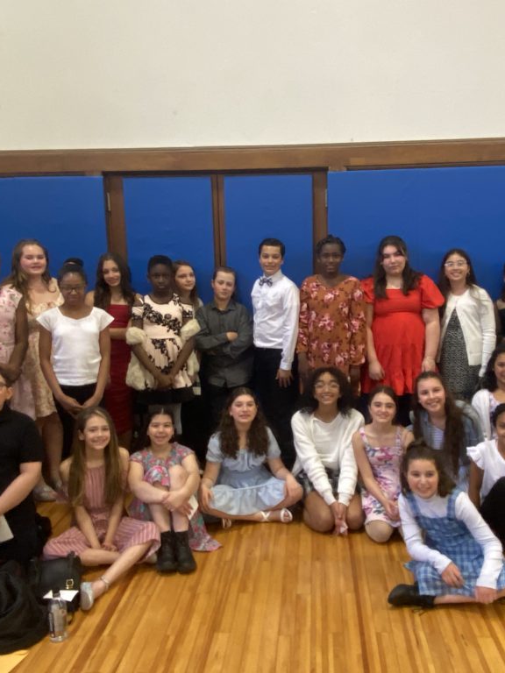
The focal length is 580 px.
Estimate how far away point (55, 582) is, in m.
2.395
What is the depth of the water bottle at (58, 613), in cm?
216.2
